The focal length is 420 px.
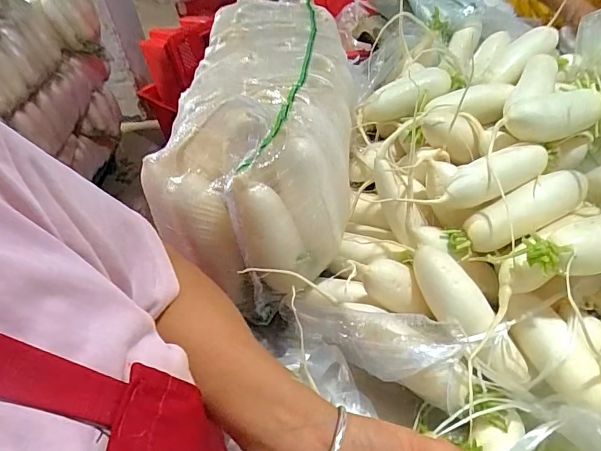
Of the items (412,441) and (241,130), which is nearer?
(412,441)

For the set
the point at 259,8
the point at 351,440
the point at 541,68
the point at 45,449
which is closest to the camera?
the point at 45,449

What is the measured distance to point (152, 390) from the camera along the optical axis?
0.218 metres

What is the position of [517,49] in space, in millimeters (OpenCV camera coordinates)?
(383, -310, 707)

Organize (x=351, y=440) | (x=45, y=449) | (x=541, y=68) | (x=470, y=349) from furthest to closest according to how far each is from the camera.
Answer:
1. (x=541, y=68)
2. (x=470, y=349)
3. (x=351, y=440)
4. (x=45, y=449)

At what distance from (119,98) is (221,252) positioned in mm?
2319

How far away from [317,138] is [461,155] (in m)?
0.259

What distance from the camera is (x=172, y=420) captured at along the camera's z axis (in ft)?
0.743

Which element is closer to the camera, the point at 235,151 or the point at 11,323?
the point at 11,323

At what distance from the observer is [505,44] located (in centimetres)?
74.0

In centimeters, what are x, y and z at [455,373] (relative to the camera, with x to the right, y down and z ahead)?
(16.4, 15.5, 42.6)

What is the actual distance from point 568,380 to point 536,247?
0.147m

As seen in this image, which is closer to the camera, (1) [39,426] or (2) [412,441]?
(1) [39,426]

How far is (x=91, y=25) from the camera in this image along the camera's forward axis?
171.3cm

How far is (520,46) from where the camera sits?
71.2 centimetres

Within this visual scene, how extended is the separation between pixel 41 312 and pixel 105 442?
0.065 m

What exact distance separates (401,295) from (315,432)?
0.253m

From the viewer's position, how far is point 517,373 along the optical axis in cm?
43.3

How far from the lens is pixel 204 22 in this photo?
6.838 feet

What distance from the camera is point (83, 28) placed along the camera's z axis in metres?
1.733

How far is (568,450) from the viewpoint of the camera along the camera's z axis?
425 millimetres

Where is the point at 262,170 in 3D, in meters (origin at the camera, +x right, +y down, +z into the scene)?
(-0.039, -0.057, 0.434)

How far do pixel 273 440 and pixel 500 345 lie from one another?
293mm
